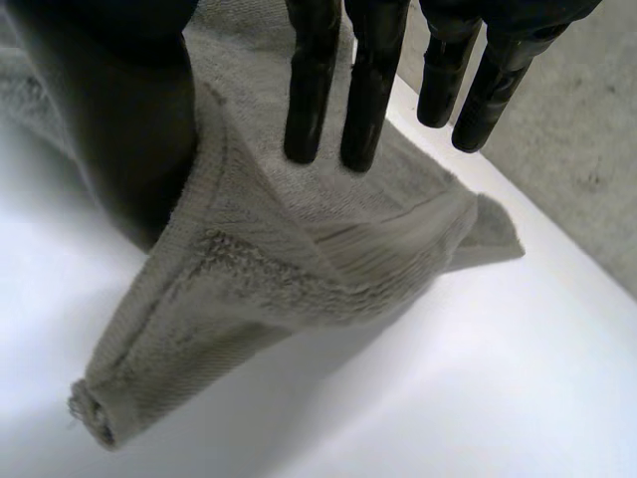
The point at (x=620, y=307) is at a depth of 47.5 cm.
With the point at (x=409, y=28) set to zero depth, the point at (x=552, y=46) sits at -14.4 cm.
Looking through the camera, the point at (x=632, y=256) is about 51.2 cm away.
